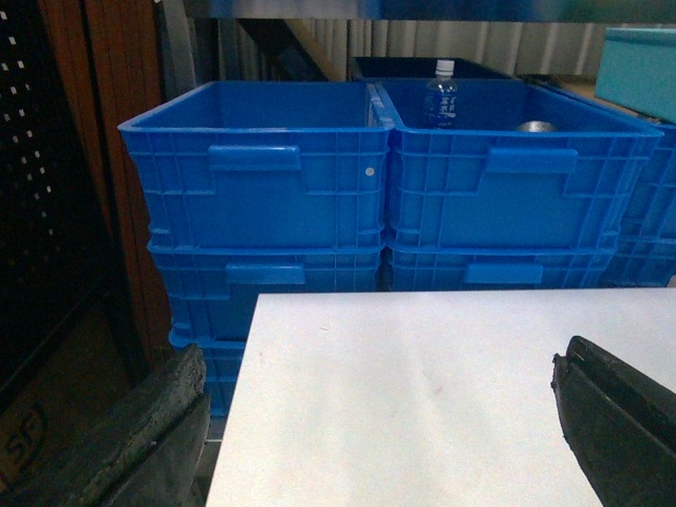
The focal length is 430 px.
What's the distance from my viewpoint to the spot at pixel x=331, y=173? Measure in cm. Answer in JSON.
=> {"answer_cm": 50.8}
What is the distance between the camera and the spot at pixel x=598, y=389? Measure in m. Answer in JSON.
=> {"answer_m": 0.084}
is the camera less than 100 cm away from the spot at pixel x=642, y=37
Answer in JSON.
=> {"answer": true}
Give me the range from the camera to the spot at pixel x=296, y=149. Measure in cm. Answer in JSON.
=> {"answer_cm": 47.8}
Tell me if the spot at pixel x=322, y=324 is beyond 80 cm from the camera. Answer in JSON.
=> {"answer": false}
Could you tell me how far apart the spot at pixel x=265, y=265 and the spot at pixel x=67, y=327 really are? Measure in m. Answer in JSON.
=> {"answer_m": 0.568}
